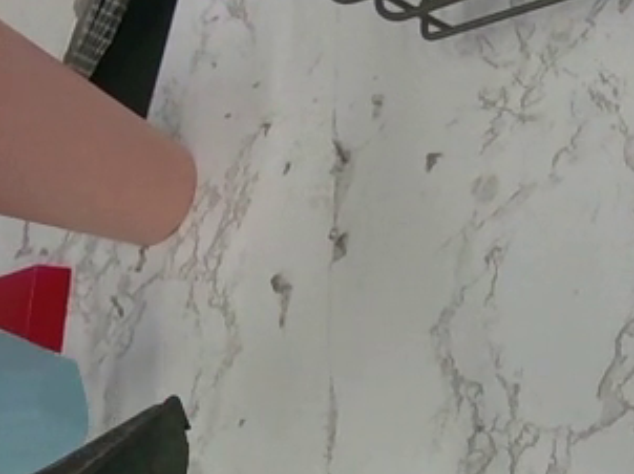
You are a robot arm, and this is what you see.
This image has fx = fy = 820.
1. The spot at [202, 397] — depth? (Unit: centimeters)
Close to 40.7 cm.
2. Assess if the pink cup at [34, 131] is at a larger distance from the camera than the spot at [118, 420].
No
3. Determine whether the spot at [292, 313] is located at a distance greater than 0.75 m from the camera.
No
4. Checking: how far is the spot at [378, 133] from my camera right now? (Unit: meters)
0.388 m, roughly.
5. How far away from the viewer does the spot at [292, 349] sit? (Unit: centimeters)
About 38.1 cm.
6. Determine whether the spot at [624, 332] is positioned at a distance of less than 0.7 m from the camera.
Yes
